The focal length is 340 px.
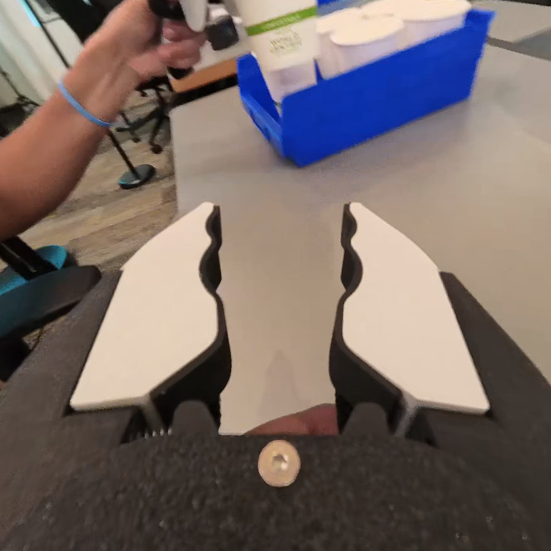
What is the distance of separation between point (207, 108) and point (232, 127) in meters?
0.135

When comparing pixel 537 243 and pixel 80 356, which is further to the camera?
pixel 537 243

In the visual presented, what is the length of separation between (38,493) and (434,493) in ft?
0.186

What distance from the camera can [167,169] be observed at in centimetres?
212.4

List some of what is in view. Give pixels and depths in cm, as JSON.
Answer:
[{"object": "blue plastic bin", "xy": [368, 99], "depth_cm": 38.1}, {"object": "grey table", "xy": [490, 221], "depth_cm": 29.8}]

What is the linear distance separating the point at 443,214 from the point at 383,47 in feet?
0.750

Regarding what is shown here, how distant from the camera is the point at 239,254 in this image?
353 millimetres

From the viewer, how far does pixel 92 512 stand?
1.95 inches

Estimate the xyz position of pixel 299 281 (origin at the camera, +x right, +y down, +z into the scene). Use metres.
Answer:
(0.022, 0.001, 0.312)

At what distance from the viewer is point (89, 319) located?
0.080 metres

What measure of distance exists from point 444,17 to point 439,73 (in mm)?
61

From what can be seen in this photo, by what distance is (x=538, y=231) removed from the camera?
0.277 meters

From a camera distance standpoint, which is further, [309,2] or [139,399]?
[309,2]

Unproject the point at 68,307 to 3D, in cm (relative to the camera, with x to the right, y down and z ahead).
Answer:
(-26.0, 3.4, 43.9)

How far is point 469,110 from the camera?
0.414m

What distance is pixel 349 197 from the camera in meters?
0.367

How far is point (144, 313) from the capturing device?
8.1cm
